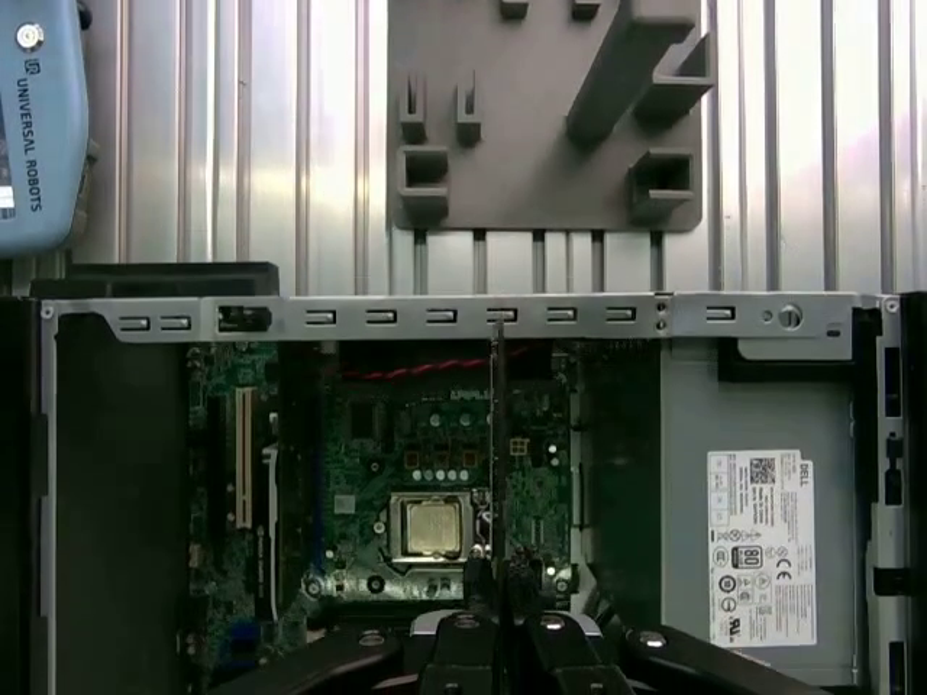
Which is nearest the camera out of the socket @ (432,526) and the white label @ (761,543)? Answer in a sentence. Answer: Of the socket @ (432,526) and the white label @ (761,543), nearest the camera position is the white label.
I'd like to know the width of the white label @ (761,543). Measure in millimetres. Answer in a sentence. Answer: Side to side, the width of the white label @ (761,543) is about 42 millimetres.
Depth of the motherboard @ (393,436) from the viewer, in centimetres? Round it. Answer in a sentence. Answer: The estimated depth of the motherboard @ (393,436) from the camera is 36 centimetres.
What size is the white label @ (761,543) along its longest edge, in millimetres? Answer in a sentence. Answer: Lengthwise, the white label @ (761,543) comes in at around 78 millimetres.
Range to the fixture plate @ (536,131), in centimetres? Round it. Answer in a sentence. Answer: From the lens, the fixture plate @ (536,131) is about 38 centimetres away.
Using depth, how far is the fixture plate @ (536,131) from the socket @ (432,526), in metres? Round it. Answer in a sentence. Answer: Measured in 3D, the distance from the fixture plate @ (536,131) to the socket @ (432,526) is 0.26 metres.
